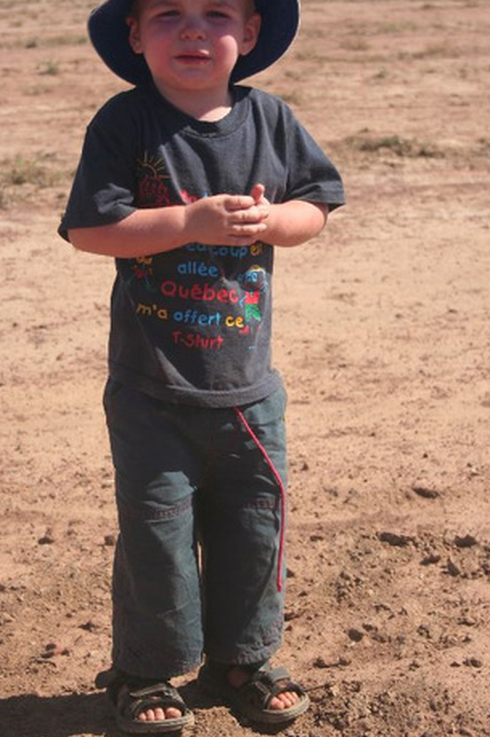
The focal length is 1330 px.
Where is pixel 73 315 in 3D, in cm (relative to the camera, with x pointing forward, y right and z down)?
(542, -70, -22)

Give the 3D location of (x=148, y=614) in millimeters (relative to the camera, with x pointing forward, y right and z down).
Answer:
(2774, -200, 509)

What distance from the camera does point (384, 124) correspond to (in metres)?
9.15

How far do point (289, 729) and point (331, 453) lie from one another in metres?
1.43

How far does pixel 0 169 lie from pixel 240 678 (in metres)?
5.43

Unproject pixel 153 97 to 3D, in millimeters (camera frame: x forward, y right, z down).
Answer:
(2600, -179, -532)

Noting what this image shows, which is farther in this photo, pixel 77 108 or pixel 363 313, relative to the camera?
pixel 77 108

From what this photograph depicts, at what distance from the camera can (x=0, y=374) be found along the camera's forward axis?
4877 mm

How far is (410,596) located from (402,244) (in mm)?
3181

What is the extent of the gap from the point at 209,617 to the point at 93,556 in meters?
0.80

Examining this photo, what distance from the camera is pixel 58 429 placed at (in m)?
4.43

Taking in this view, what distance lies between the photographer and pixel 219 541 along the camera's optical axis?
285 centimetres

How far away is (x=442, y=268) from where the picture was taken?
6.04m

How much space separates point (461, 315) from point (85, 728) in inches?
117

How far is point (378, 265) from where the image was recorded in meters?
6.08

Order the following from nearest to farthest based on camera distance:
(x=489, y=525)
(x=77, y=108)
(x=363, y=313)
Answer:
1. (x=489, y=525)
2. (x=363, y=313)
3. (x=77, y=108)

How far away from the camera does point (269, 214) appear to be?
253 cm

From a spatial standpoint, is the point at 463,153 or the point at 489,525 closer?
the point at 489,525

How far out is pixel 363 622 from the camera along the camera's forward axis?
3334mm

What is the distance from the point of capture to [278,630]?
2950 millimetres

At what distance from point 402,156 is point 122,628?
574 cm

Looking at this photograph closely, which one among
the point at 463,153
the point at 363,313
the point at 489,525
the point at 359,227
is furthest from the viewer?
the point at 463,153
